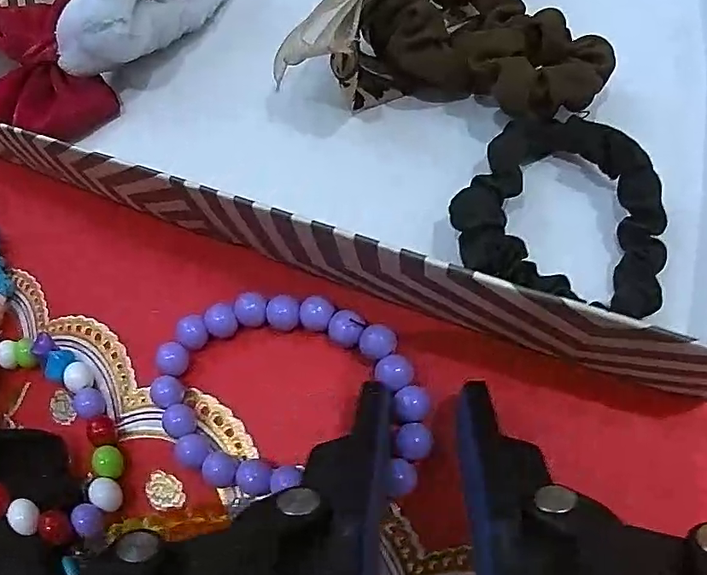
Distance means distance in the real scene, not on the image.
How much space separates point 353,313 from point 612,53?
113mm

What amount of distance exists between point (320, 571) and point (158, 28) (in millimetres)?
189

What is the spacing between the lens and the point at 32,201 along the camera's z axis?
0.590 ft

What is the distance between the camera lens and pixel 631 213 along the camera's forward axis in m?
0.13

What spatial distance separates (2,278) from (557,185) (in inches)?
7.52

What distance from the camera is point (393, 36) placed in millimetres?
152

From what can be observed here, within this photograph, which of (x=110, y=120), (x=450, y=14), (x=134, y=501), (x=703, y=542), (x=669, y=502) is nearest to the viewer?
(x=703, y=542)

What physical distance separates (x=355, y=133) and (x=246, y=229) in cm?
5.6

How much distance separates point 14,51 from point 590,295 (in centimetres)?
25.3

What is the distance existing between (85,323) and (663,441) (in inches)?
6.77

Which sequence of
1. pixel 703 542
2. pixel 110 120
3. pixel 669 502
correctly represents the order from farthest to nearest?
pixel 110 120 > pixel 669 502 > pixel 703 542

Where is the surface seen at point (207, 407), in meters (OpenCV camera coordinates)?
(-0.040, 0.033, 0.138)

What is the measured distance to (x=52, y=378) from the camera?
0.462ft

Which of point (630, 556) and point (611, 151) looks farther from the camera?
point (611, 151)

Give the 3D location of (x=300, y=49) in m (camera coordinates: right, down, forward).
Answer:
(-0.017, -0.070, 0.145)

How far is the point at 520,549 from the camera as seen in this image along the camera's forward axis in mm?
70

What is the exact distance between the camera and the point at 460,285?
0.11 meters

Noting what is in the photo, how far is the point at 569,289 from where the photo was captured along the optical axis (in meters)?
0.13

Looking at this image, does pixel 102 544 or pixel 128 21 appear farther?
pixel 128 21

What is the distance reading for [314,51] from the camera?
142 mm

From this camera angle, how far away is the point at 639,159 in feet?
0.42

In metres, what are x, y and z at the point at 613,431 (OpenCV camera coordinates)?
(0.065, 0.038, 0.119)

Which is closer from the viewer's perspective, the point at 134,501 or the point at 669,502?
the point at 669,502
